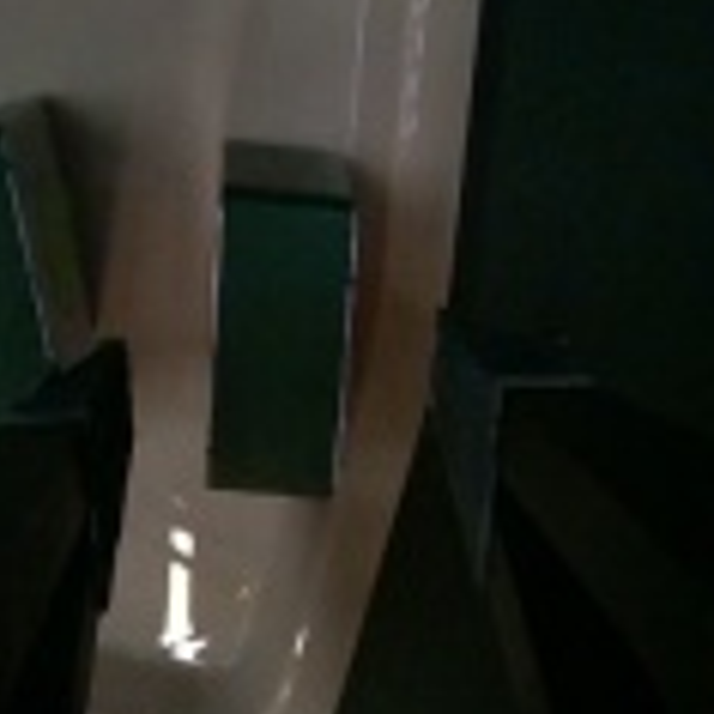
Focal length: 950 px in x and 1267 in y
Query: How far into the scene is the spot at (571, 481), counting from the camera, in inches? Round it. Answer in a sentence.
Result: From the lens, the spot at (571, 481) is about 4in away.
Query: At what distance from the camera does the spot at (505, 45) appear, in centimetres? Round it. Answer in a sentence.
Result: The depth of the spot at (505, 45) is 18cm.
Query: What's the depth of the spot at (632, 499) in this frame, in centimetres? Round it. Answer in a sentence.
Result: Relative to the camera, the spot at (632, 499) sits at a depth of 9cm.
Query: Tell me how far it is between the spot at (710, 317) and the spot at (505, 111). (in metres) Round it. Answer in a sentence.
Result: The distance from the spot at (710, 317) to the spot at (505, 111) is 0.05m.
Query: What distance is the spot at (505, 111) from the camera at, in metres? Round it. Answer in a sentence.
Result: The z-distance from the camera to the spot at (505, 111) is 0.19m.
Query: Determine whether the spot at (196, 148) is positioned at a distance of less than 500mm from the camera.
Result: yes
